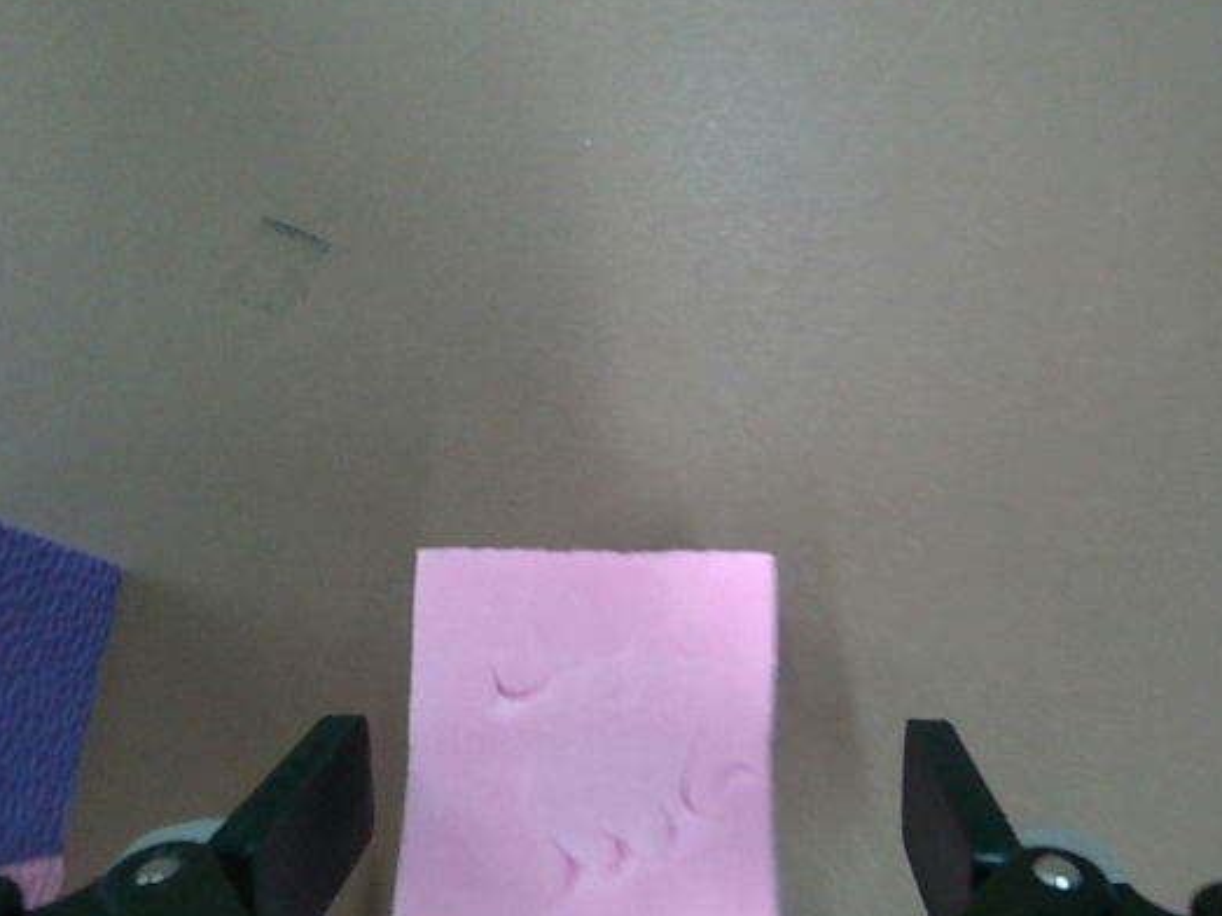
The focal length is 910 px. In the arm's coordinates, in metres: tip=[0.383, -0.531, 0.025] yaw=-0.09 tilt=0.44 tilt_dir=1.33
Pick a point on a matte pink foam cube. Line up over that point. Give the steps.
Matte pink foam cube: at (587, 755)
Going straight down, the gripper lands at: (637, 770)
Gap right in the image ≈ -0.007 m
Gap up in the image ≈ 0.002 m
Image right, in the arm's axes = (cos(yaw), sin(yaw)) = (cos(-0.09), sin(-0.09)) = (0.996, -0.090)
Image up, in the arm's axes = (-sin(yaw), cos(yaw)) = (0.090, 0.996)
Move = gap right × image right + gap up × image up = -0.007 × (0.996, -0.090) + 0.002 × (0.090, 0.996) = (-0.007, 0.003) m
Target = tip + move = (0.383, -0.531) + (-0.007, 0.003) = (0.376, -0.528) m
Length of the move = √((-0.007)² + 0.003²) = 0.008 m
Already lined up (within 0.02 m)? 0.008 < 0.02, so yes
